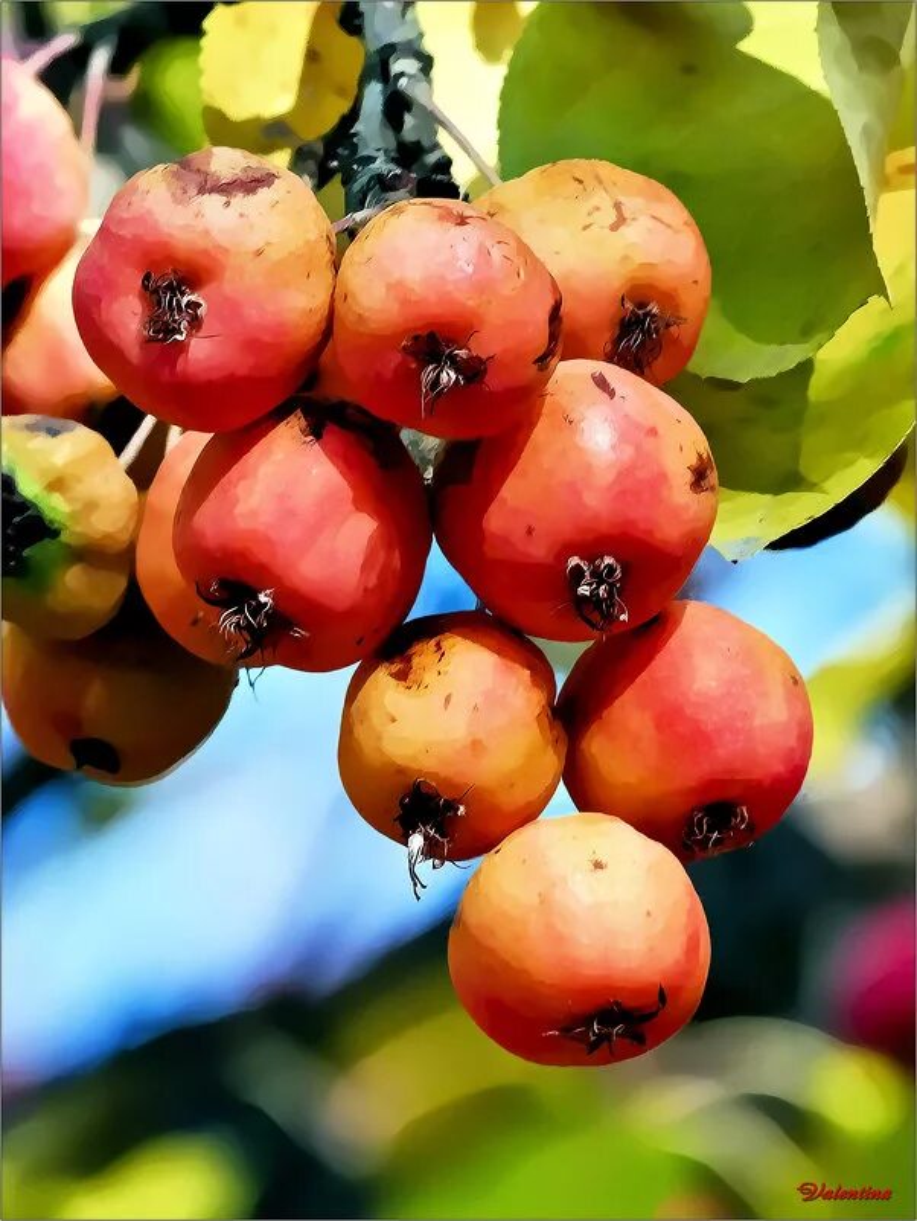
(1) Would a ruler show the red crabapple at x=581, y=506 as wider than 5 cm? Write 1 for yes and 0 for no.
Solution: 0
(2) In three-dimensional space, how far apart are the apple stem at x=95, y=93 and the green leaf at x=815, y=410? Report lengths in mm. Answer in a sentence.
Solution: The estimated distance from the green leaf at x=815, y=410 to the apple stem at x=95, y=93 is 96 mm.
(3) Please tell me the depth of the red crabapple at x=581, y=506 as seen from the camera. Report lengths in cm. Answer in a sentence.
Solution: The estimated depth of the red crabapple at x=581, y=506 from the camera is 16.2 cm.
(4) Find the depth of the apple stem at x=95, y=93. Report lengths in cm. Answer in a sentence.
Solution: The range from the camera to the apple stem at x=95, y=93 is 22.7 cm.
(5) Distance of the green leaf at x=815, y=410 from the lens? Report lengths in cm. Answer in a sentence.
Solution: The z-distance from the camera to the green leaf at x=815, y=410 is 20.6 cm.
